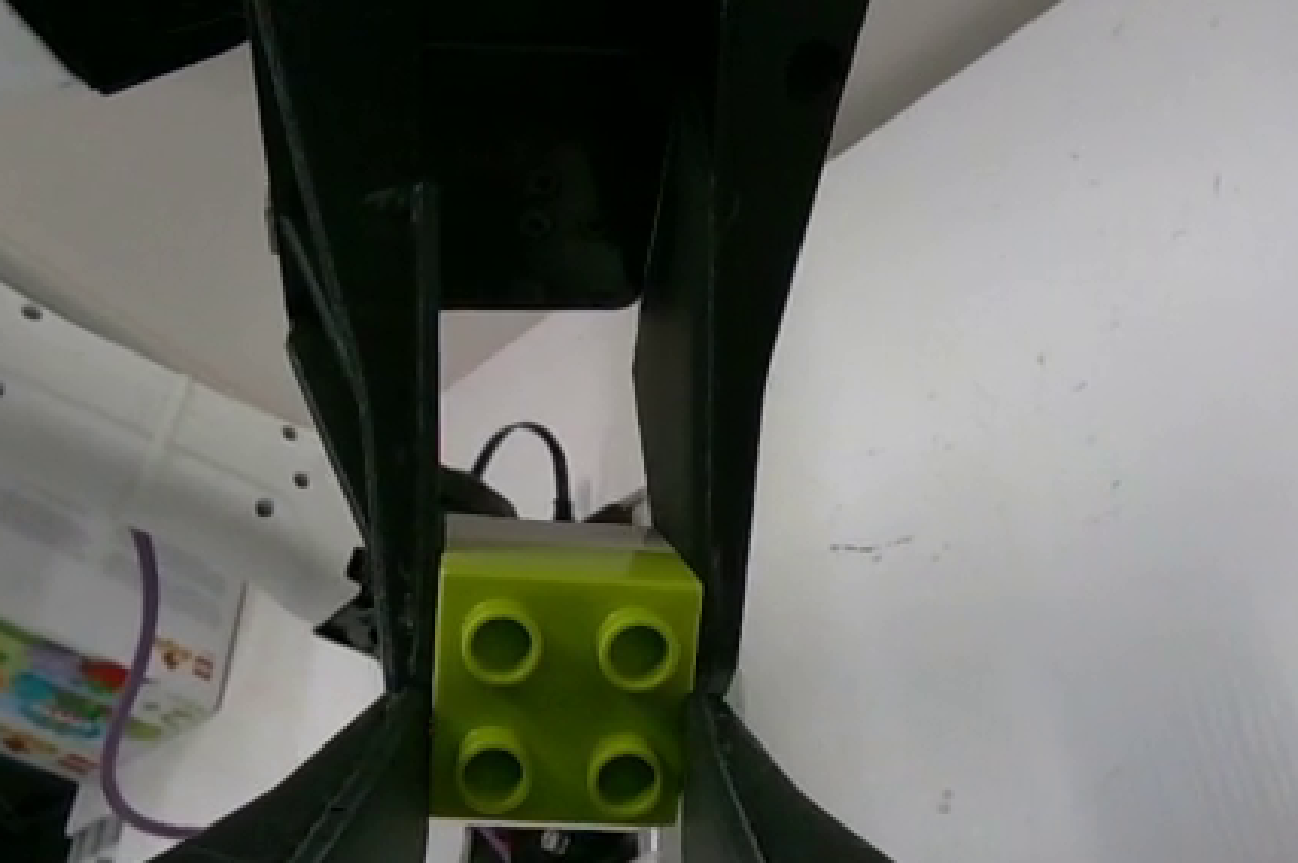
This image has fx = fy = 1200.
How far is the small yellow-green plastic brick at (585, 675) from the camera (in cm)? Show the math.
Actual size ~ 3.0 cm
Edge pixels: (437, 666), (692, 683)
Apparent size = sqrt((692 - 437)**2 + (683 - 666)**2) = 256 px
Depth = focal length * actual size / apparent size = 1200 * 3.0 / 256 = 14.1 cm
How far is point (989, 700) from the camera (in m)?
0.429
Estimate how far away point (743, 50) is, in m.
0.144
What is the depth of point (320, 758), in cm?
11.6
